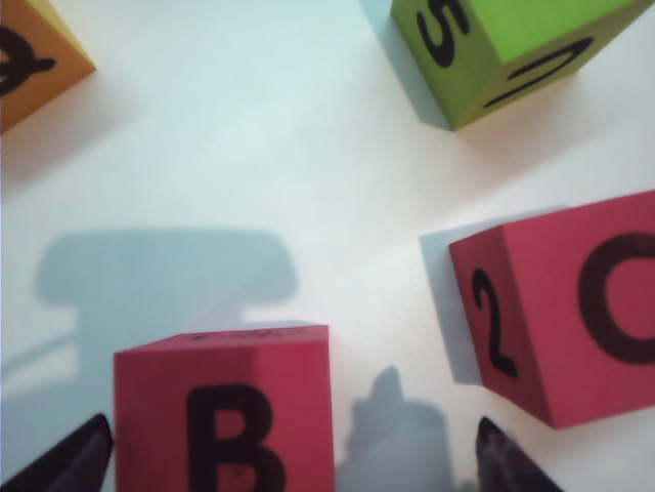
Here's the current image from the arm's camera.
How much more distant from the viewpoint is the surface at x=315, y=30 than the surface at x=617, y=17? ~1.7 inches
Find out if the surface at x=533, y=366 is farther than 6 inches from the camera no
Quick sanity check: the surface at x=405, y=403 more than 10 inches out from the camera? no
